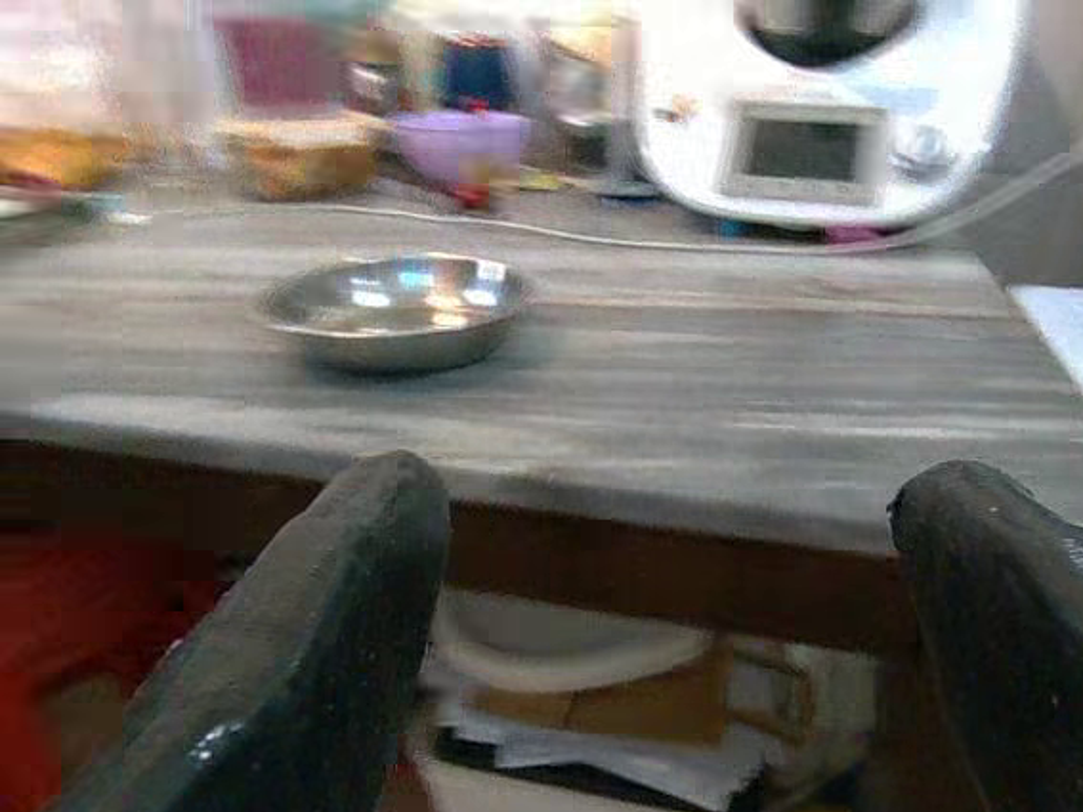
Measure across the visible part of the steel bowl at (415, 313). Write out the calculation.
Actual size ≈ 12.5 cm
Opposite edges: (260, 313), (518, 313)
Size in the image = 518 - 260 = 258 px
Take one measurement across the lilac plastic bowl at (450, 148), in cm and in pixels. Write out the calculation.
Actual size ≈ 12.0 cm
Opposite edges: (400, 148), (522, 148)
Size in the image = 522 - 400 = 122 px
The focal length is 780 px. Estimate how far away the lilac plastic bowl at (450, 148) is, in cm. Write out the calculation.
Depth = focal length × actual size / size in the image = 780 × 12.0 / 122 = 76.7 cm
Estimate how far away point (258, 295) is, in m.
0.476
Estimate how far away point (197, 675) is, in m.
0.058
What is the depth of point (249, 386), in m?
0.364
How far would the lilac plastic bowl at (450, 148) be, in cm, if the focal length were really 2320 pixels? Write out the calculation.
Depth = focal length × actual size / size in the image = 2320 × 12.0 / 122 = 228.2 cm
